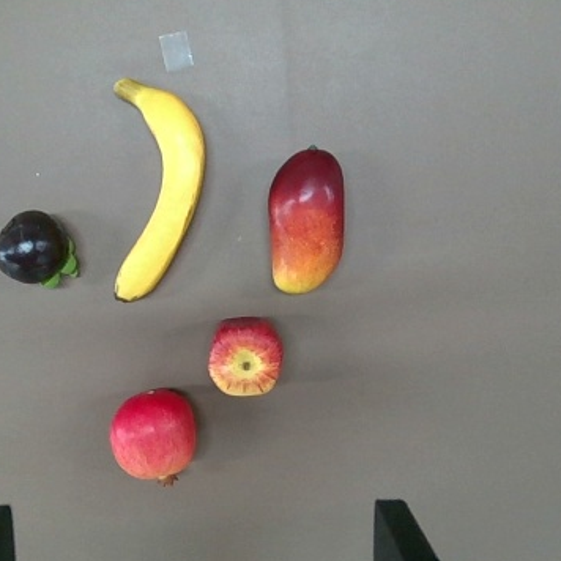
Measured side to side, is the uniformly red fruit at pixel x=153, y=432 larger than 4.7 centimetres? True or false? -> true
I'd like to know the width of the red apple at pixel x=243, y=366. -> approximately 6.0 centimetres
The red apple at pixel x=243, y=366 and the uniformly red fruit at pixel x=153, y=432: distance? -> approximately 9.8 centimetres
